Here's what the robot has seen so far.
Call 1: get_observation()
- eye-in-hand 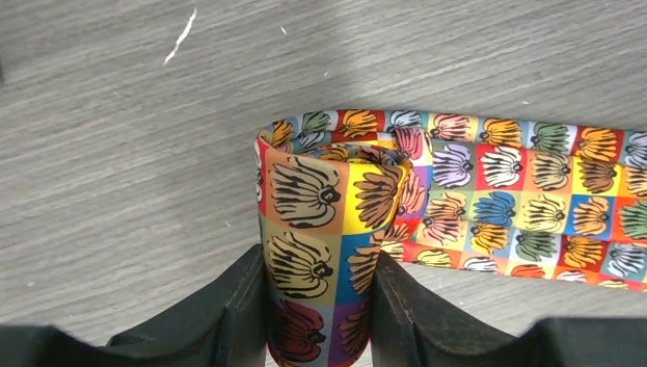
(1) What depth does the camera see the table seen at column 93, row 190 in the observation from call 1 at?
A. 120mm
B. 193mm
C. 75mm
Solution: B
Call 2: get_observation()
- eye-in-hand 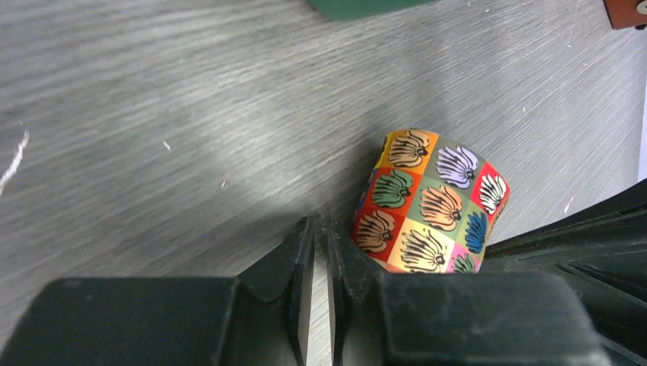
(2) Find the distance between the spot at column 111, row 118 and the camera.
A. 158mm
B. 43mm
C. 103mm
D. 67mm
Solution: C
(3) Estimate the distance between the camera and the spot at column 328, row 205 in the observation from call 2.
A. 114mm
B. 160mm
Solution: B
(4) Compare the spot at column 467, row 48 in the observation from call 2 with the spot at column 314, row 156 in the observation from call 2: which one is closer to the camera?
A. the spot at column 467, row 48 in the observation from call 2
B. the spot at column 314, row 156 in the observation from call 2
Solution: B
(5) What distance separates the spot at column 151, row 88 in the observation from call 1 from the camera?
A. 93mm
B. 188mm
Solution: B
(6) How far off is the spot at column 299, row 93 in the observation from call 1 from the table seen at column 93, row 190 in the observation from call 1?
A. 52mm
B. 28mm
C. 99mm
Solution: C
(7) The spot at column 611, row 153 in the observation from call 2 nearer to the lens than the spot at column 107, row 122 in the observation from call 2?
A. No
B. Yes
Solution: A
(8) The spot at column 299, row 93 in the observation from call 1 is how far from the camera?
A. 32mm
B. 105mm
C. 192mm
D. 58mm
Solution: C
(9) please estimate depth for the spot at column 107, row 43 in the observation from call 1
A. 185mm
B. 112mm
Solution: A
